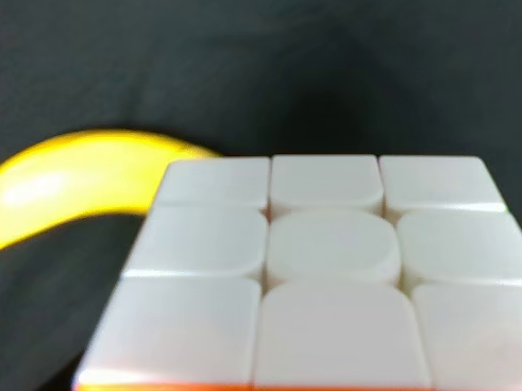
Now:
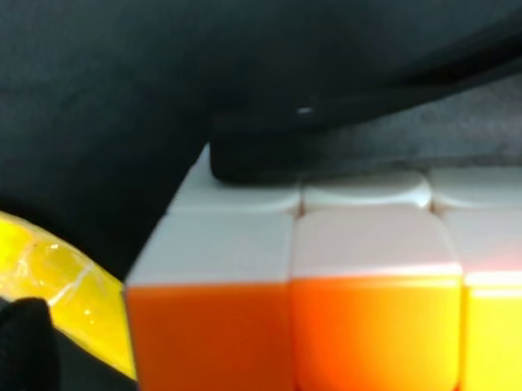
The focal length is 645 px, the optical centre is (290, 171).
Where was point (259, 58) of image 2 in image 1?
[467, 17]
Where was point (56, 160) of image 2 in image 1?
[268, 112]
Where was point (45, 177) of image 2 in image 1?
[257, 127]
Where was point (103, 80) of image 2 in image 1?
[314, 35]
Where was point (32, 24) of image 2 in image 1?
out of view
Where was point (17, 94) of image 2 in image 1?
[238, 45]
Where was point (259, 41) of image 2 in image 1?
out of view
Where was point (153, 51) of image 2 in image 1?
[362, 7]
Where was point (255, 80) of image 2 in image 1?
[461, 40]
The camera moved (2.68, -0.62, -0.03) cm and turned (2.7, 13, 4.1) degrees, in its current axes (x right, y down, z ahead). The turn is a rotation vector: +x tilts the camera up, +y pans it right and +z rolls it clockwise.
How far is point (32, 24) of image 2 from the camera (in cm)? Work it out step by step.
Match in image 1: out of view, so can't triangulate
Estimated depth: about 30.5 cm
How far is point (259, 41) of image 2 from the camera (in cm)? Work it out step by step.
Match in image 1: out of view, so can't triangulate
Estimated depth: about 38.7 cm
